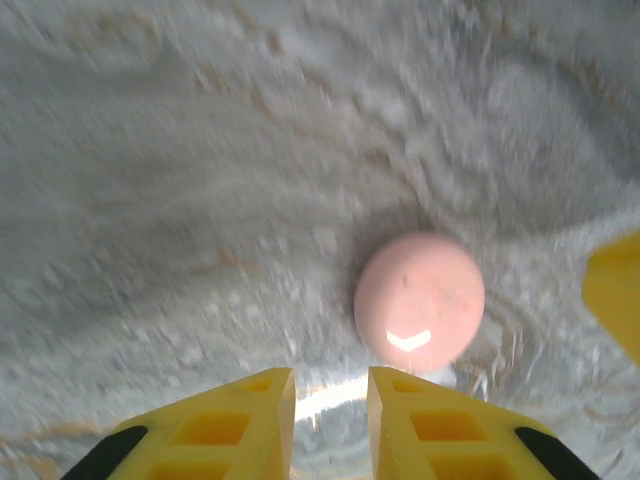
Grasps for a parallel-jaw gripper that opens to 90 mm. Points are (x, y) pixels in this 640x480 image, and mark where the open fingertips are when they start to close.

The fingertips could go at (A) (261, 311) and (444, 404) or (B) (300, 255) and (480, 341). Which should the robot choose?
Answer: B

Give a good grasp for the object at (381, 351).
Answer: [[370, 384], [437, 209]]

